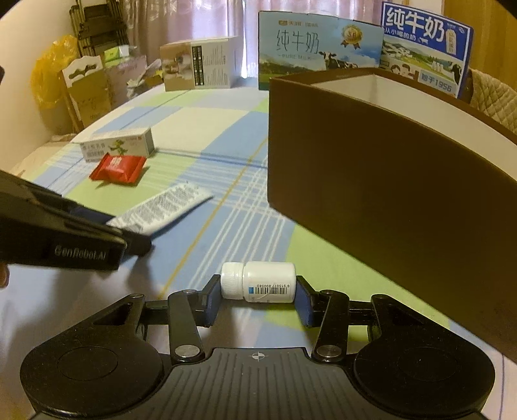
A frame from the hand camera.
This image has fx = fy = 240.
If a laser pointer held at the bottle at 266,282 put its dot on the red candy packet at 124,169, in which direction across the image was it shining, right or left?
Left.
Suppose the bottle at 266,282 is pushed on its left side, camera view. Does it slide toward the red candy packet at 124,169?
No.
